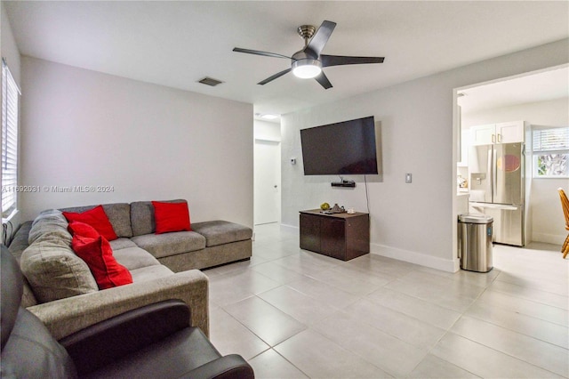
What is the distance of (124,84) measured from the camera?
3.64 m

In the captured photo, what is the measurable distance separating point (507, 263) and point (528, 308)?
1.50 metres

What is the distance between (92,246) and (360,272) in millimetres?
2817

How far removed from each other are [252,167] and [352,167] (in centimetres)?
184

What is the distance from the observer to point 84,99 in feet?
11.0

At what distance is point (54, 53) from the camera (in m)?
2.92

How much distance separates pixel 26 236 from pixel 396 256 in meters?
4.19

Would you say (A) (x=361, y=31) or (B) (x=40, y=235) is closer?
(B) (x=40, y=235)

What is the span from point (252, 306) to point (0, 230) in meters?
1.88

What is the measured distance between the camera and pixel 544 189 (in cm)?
481

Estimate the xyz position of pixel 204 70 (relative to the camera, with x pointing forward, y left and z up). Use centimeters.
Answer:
(336, 100, 147)

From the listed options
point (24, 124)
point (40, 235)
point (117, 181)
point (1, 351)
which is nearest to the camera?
point (1, 351)

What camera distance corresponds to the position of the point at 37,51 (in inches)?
113

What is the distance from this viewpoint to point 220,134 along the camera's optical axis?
4.61 meters

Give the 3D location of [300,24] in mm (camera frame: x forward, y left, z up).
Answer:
(2328, -141, 1416)

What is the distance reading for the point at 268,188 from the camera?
6.88 meters

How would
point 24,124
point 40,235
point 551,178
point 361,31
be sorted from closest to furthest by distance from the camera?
point 40,235, point 361,31, point 24,124, point 551,178

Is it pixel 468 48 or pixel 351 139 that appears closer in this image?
pixel 468 48

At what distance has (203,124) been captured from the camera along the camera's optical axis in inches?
173

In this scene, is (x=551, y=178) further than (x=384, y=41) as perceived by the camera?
Yes

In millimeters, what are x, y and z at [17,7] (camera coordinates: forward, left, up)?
(2102, 2071, 1409)

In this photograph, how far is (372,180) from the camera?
14.0 feet

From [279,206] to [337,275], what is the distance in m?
3.98
